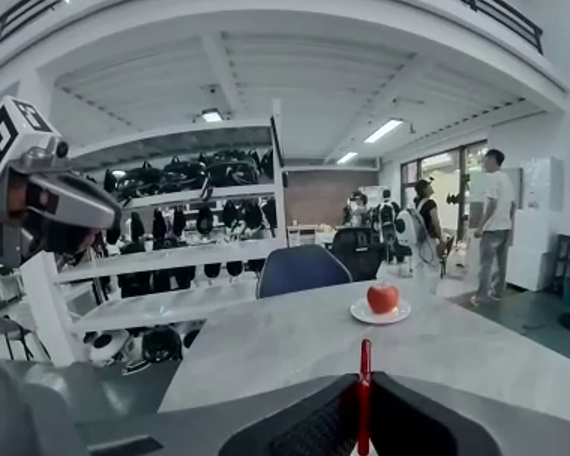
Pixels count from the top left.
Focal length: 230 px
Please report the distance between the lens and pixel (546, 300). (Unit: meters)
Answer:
About 1.21 metres
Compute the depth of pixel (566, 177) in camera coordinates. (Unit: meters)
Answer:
About 1.31 metres
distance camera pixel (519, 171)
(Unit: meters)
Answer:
About 1.80 metres
